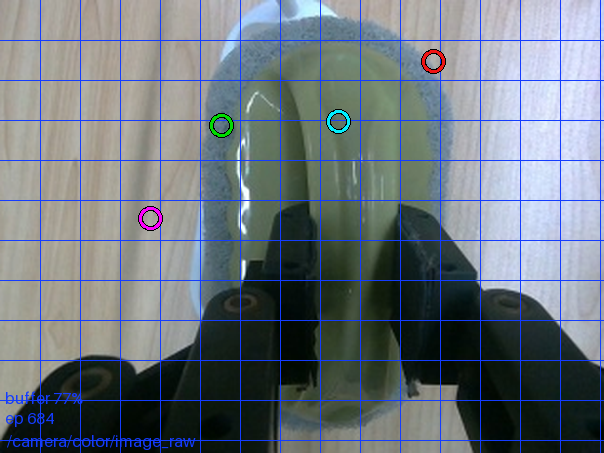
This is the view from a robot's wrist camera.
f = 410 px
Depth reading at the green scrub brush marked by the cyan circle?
About 9.7 cm from the camera.
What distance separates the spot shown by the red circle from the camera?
20.2 cm from the camera.
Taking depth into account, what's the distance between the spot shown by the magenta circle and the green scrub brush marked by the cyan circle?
About 16.9 cm, straight-line.
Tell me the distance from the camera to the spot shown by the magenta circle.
23.6 cm.
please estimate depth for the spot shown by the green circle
The camera is 12.2 cm from the spot shown by the green circle.
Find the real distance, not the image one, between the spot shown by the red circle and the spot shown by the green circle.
About 13.0 cm.
